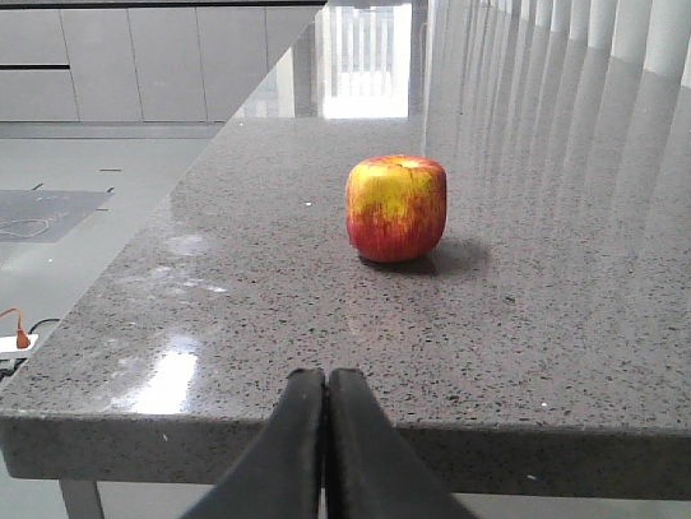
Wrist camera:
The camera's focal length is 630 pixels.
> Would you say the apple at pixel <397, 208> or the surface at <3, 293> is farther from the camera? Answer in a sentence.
As for the apple at pixel <397, 208> and the surface at <3, 293>, the farther away is the surface at <3, 293>.
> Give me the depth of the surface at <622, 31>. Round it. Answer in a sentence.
Measured from the camera, the surface at <622, 31> is 121 cm away.
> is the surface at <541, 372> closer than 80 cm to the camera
yep
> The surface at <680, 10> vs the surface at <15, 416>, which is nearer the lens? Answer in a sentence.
Comparing how far the surface at <680, 10> and the surface at <15, 416> are from the camera, the nearer is the surface at <15, 416>.
